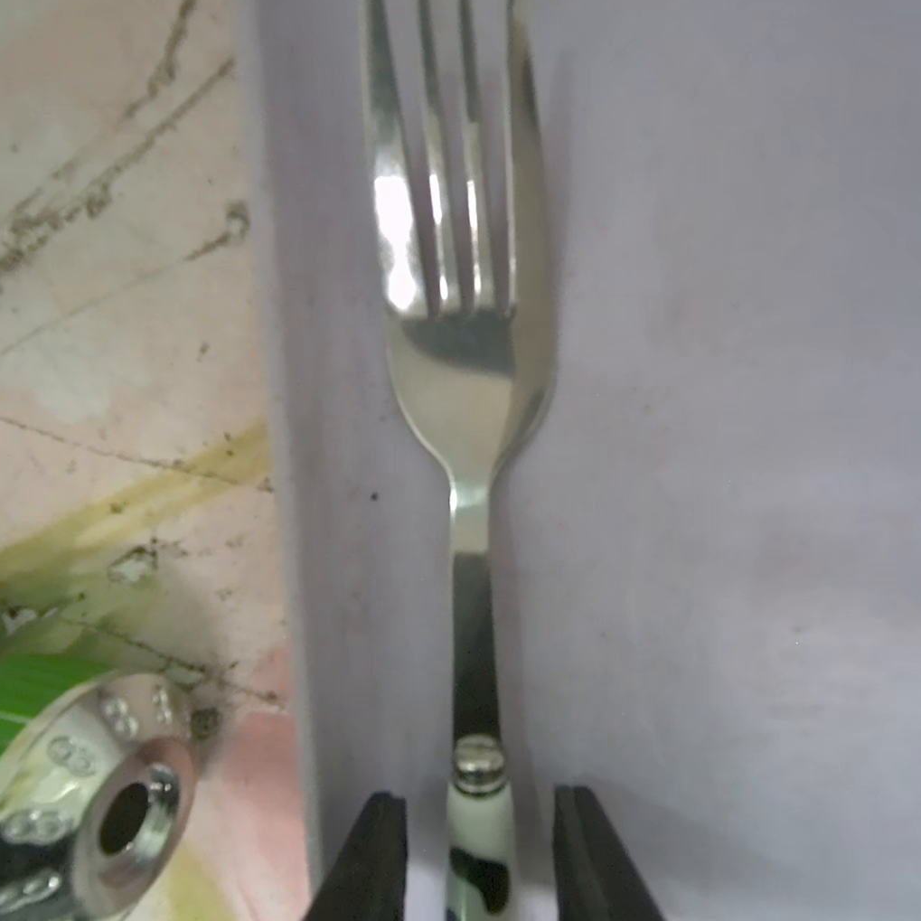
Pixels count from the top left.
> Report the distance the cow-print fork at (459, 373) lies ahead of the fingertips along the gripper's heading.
Looks like 2.0 centimetres.
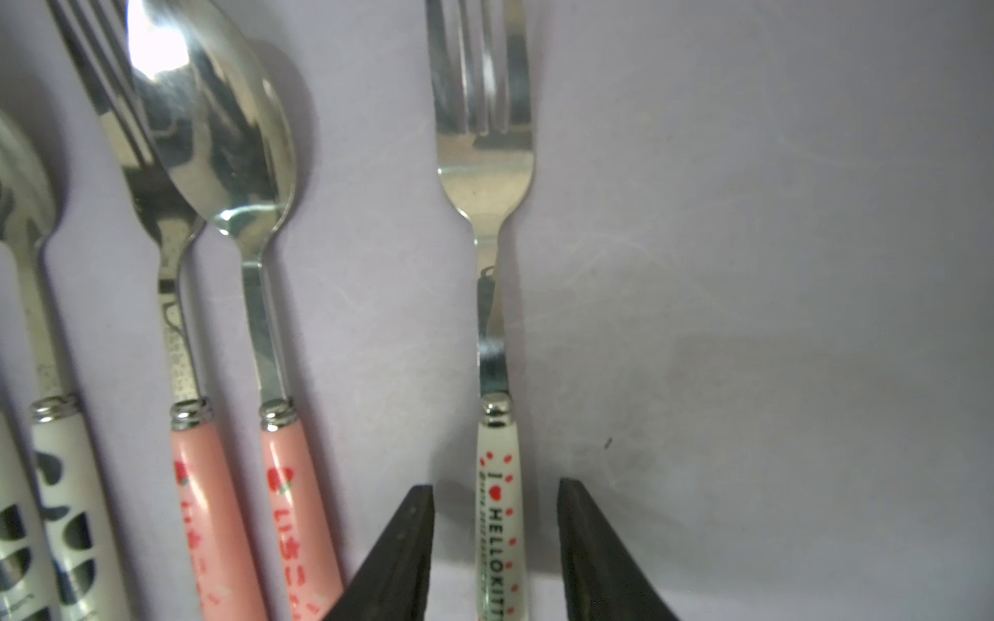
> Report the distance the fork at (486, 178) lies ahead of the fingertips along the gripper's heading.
Looks like 3.0 centimetres.
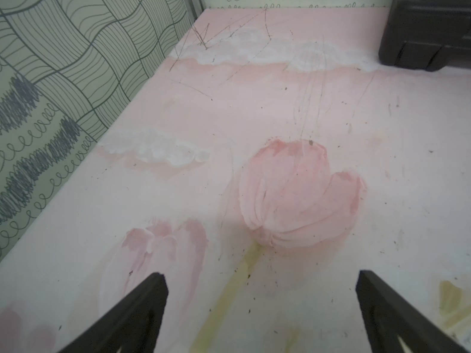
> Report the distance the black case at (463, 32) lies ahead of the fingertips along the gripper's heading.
Looks like 17.1 centimetres.
